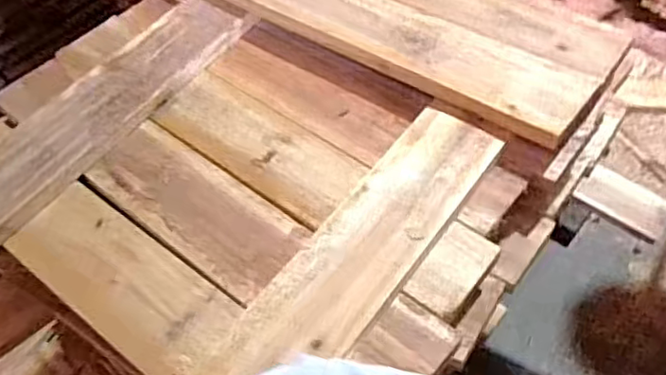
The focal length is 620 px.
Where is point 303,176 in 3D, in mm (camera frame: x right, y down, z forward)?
(-26, -10, 550)

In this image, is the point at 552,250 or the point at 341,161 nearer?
the point at 341,161

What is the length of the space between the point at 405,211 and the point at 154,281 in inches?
8.13

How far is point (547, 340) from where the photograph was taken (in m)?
1.327

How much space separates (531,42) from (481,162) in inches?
5.83

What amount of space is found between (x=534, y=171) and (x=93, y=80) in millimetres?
423

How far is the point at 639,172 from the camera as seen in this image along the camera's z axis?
155.3 centimetres

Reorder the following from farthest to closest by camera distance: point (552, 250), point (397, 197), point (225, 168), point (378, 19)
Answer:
point (552, 250) > point (378, 19) > point (225, 168) > point (397, 197)

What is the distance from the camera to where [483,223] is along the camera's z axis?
1.647 ft

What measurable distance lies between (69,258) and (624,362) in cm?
118.4

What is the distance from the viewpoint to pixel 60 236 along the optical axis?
1.752 feet

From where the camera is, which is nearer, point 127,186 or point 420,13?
point 127,186

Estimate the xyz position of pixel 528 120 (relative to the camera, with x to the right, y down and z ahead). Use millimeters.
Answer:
(167, -57, 519)

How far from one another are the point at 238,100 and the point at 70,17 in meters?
1.270

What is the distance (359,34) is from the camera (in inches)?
23.51

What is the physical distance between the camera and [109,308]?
49.9 centimetres

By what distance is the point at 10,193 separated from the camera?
21.45 inches

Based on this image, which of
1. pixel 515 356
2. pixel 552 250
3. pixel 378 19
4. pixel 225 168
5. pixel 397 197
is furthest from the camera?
pixel 552 250

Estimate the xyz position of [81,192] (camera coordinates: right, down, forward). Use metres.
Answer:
(-0.220, 0.004, 0.556)

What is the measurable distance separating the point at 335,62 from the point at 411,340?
0.297m

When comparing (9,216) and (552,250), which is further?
(552,250)

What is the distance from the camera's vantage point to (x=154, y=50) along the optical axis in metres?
0.643

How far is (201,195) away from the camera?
541mm
